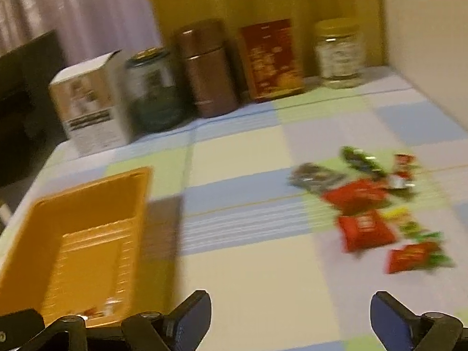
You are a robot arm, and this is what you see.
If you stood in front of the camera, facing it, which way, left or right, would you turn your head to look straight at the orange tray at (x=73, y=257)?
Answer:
right
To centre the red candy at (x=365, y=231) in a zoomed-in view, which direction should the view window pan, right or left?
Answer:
right
